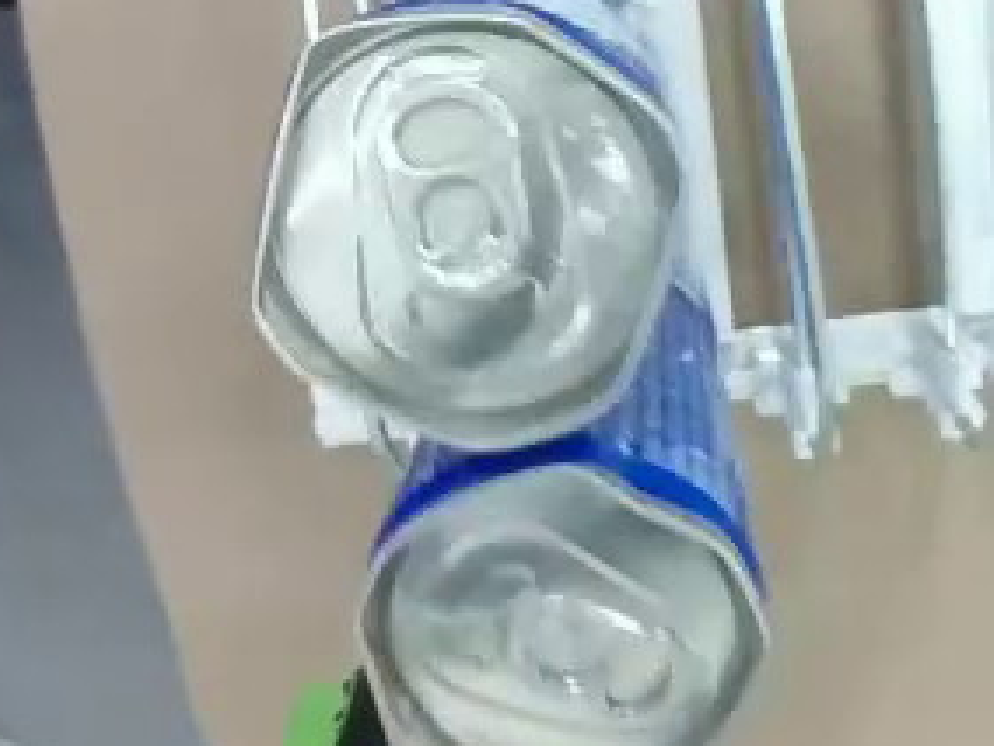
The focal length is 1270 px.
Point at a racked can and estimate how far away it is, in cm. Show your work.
Position in the image: (477, 166)
Endpoints: (275, 169), (675, 236)
Apparent span = √((675 - 275)² + (236 - 169)²) = 406 px
True span ≈ 4.7 cm
Depth = focal length × true span / apparent span = 1270 × 4.7 / 406 = 14.7 cm
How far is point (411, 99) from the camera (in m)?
0.139
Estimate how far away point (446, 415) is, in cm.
14.7
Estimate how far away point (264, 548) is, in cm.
30.8
